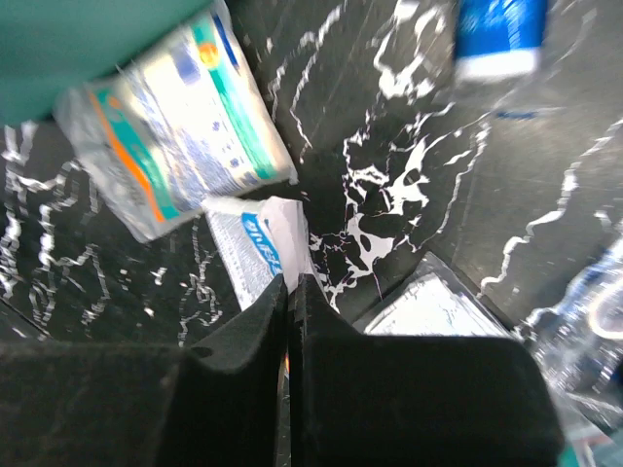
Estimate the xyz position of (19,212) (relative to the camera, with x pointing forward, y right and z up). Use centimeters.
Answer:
(28.7, -22.1, 1.9)

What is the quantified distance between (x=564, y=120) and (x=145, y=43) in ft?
0.626

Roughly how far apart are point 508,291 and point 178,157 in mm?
184

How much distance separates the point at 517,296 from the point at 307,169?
0.126m

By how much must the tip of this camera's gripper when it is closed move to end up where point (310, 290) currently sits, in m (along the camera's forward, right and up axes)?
(-0.031, 0.007, 0.000)

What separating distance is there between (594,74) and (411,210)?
3.64 inches

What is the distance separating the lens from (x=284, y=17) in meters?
0.183

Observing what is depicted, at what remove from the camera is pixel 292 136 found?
0.202 meters

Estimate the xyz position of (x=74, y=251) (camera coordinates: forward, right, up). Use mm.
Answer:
(282, -177, -11)

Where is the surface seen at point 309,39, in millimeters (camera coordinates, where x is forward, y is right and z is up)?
(183, -1, 95)

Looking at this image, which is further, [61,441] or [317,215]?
[317,215]

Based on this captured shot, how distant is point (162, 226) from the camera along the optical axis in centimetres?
23.3

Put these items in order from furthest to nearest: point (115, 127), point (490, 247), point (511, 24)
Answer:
point (115, 127), point (490, 247), point (511, 24)

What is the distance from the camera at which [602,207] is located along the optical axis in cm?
16.8

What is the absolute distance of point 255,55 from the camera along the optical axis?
0.635ft

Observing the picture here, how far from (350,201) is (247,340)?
13.3 cm

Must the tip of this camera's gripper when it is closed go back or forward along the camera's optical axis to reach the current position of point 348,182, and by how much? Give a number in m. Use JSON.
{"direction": "forward", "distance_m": 0.051}

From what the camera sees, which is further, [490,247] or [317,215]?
[317,215]

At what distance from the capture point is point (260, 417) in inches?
2.83

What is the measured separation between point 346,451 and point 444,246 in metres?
0.176

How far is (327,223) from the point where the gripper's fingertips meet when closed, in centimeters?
6.9

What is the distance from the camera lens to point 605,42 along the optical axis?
0.149m

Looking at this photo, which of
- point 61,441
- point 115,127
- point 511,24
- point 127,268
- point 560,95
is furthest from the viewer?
point 127,268

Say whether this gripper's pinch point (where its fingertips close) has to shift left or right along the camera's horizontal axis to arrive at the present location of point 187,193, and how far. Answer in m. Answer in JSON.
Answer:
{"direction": "left", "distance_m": 0.060}

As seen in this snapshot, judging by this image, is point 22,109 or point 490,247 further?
point 22,109

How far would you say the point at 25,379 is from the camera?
0.102 ft

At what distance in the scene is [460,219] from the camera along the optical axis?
0.189 meters
